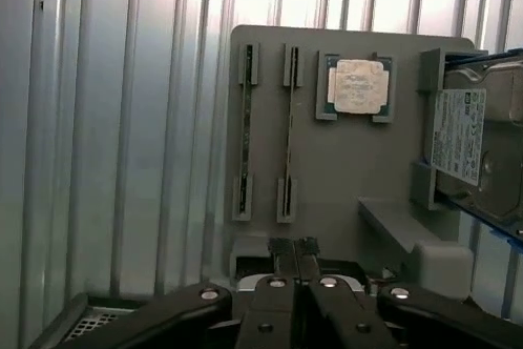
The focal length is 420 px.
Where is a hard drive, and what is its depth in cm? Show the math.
Location: (503, 152)
Edge pixels: (499, 229), (512, 52)
Apparent span = √((512 - 499)² + (229 - 52)²) = 177 px
Actual span ≈ 10.4 cm
Distance = focal length · actual span / apparent span = 420 · 10.4 / 177 = 24.7 cm
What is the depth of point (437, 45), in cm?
35.1
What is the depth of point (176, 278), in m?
0.364
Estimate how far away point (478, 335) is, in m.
0.084
